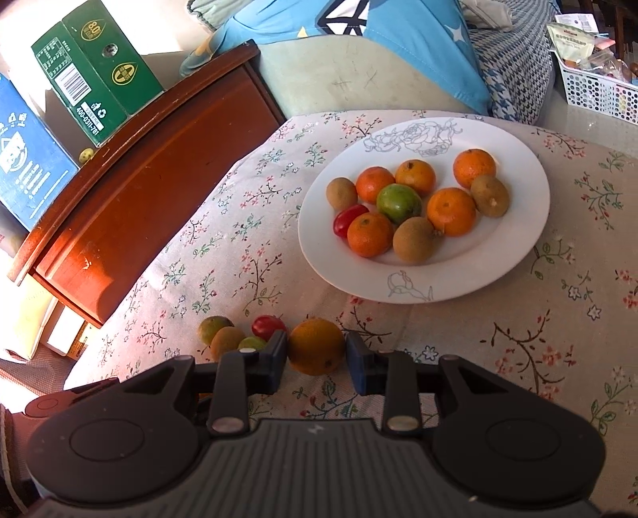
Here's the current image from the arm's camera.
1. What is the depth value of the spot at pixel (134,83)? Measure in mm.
265 mm
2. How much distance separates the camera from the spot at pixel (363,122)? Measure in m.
0.32 m
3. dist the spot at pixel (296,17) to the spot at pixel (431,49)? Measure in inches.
7 in
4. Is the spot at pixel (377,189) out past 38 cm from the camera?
no
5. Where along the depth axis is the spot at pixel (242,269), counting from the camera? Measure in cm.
27 cm
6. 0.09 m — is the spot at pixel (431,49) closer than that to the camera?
no
